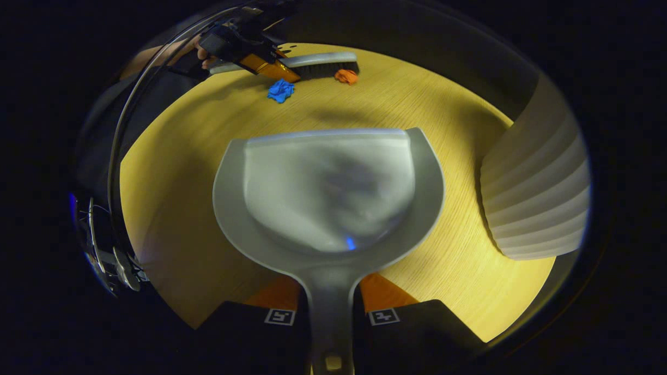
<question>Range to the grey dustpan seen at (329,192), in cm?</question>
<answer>Approximately 15.6 cm</answer>
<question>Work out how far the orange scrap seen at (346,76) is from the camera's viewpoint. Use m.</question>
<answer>Approximately 0.221 m</answer>
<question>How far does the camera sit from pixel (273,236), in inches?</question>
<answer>Approximately 5.6 in</answer>
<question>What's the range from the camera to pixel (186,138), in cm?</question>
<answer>Approximately 21.1 cm</answer>
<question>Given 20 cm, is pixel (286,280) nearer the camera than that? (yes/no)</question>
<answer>Yes</answer>
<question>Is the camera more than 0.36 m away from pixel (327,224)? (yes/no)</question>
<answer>No</answer>
